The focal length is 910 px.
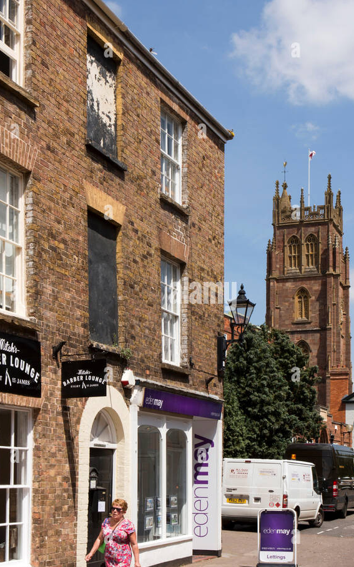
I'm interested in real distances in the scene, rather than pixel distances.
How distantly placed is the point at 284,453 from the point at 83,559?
2633cm

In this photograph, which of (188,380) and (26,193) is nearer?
(26,193)

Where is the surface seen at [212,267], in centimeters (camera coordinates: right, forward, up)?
(73, 1863, 32)

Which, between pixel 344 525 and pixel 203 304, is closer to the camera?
pixel 203 304

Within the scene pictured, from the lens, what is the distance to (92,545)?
1325 centimetres

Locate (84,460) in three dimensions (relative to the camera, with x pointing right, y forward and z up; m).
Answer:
(-1.31, 12.86, -2.51)

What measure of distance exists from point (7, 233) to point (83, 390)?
90.6 inches

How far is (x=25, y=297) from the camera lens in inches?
469

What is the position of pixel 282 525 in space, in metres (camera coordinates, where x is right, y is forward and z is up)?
(1.89, 16.09, -4.34)

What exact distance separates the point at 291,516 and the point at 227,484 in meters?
9.25

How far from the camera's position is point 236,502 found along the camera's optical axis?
25143mm

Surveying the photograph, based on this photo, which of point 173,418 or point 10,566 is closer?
point 10,566

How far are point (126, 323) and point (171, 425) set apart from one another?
2994mm

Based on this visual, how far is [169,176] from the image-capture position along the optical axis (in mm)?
17145

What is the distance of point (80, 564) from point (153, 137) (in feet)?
24.5

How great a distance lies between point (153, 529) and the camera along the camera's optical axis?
15.7 meters

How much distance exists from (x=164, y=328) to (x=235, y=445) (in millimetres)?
22535

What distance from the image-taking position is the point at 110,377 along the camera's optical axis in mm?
13907

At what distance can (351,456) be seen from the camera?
3333 centimetres

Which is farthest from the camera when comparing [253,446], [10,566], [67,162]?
[253,446]

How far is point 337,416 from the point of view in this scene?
7647 cm

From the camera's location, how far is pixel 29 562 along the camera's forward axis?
11.5 m

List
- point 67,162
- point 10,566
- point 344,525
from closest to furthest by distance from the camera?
point 10,566 < point 67,162 < point 344,525
